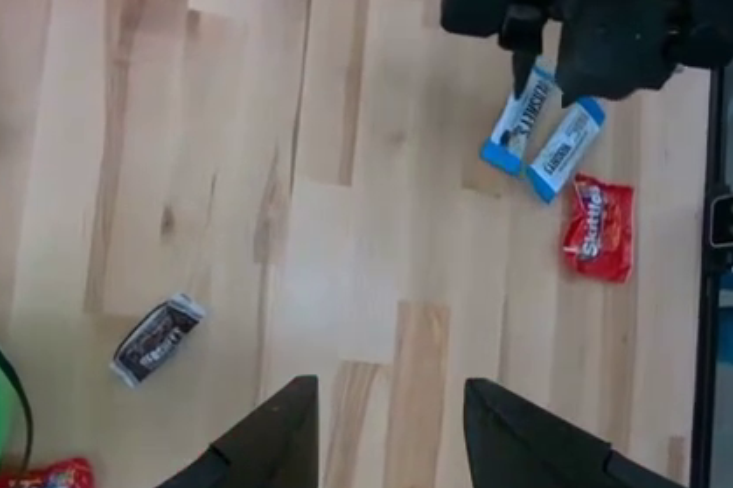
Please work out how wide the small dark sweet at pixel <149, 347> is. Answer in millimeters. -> 31
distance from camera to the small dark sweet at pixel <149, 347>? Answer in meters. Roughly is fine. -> 0.37
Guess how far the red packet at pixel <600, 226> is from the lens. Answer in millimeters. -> 452
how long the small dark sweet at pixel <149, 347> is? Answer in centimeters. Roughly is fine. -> 7
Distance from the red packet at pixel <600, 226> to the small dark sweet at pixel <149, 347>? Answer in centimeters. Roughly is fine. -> 35
